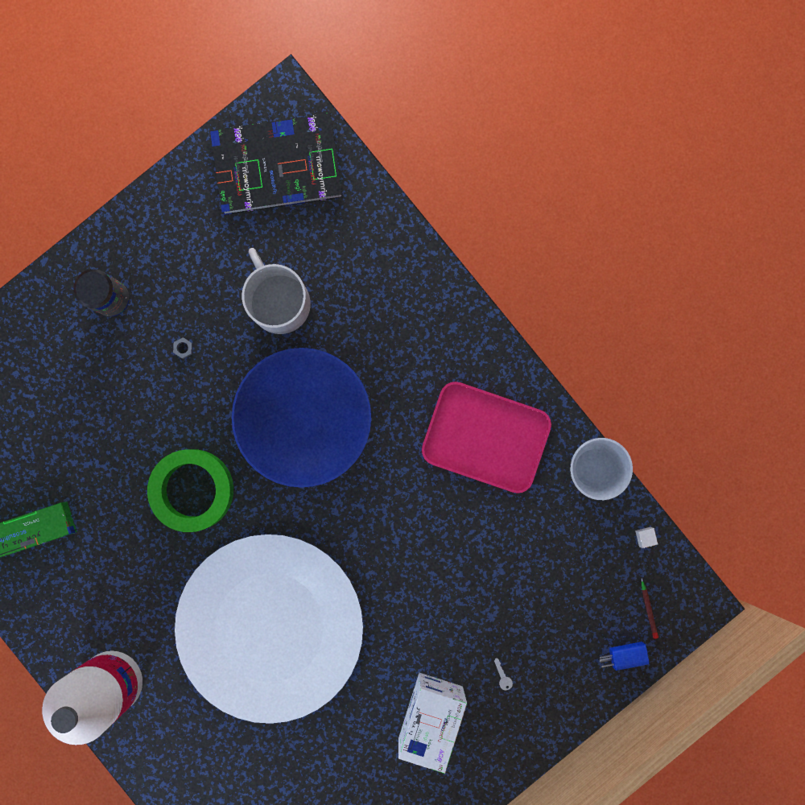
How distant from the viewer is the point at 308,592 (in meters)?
2.160

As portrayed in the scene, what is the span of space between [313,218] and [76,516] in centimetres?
54.3

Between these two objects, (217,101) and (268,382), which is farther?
(217,101)

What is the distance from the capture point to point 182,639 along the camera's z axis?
2145 mm

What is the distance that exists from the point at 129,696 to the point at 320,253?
2.210ft

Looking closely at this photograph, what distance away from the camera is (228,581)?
2157 millimetres

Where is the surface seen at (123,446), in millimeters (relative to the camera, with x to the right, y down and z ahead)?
(-398, 63, 2171)

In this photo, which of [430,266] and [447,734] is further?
[430,266]

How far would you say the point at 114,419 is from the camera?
217.2cm

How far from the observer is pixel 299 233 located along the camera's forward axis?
7.154 ft

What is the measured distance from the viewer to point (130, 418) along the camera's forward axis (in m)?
2.172

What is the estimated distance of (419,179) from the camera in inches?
110.64

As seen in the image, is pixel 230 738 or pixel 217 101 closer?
pixel 230 738

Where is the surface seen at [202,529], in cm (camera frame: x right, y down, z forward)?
(-27.9, 17.7, 211.9)

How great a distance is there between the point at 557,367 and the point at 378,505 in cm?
73.9

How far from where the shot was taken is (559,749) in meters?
2.158

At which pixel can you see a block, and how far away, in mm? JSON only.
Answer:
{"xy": [646, 537], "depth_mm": 2137}

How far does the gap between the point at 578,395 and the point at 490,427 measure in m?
0.661
